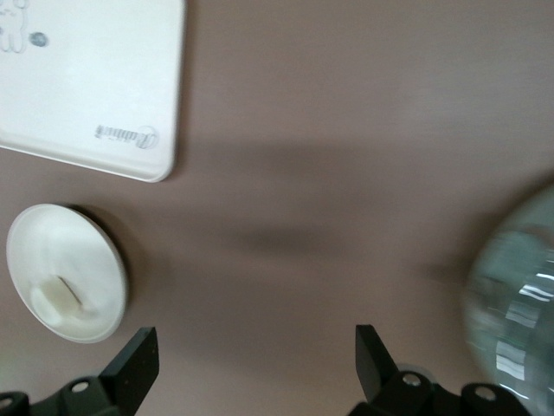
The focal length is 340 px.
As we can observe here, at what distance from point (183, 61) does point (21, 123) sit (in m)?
0.255

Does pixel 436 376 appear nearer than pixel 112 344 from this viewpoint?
Yes

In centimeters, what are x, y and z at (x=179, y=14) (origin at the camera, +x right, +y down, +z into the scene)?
(-10.2, -20.0, 34.1)

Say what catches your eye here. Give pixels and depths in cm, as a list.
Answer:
- bun (59, 297): 47.7 cm
- plate (86, 260): 45.6 cm

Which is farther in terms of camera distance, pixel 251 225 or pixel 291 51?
pixel 251 225

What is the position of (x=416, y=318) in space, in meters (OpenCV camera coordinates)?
(0.142, 0.113, 0.344)

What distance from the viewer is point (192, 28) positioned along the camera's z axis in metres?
0.344

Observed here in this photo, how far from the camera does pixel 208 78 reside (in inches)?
13.82

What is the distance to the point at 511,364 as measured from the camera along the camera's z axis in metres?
0.222

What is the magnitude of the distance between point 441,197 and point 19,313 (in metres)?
0.647

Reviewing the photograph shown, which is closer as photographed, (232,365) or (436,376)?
(436,376)

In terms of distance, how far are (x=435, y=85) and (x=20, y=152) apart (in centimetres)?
52.2

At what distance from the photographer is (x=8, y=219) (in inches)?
19.59

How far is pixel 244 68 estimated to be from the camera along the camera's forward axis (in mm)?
337

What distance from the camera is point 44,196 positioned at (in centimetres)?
46.3

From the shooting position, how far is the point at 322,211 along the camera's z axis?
348 millimetres

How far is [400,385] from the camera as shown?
0.333 feet

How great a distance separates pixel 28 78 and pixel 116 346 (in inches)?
14.94
